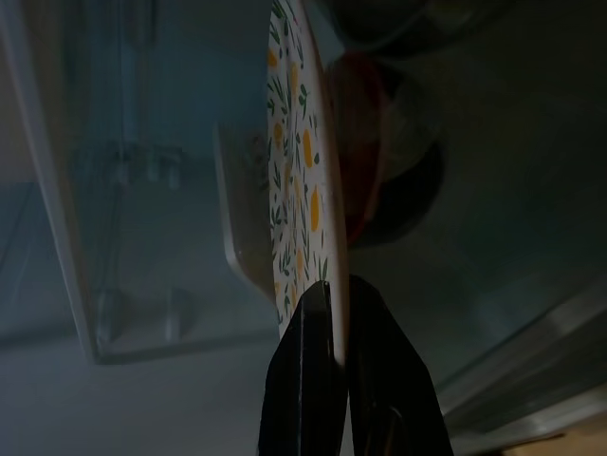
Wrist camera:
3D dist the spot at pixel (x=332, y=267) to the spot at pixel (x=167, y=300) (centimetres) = 35.7
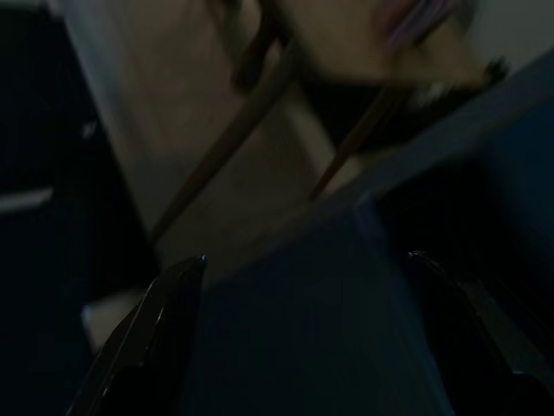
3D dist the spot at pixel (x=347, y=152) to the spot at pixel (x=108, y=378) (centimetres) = 104.1
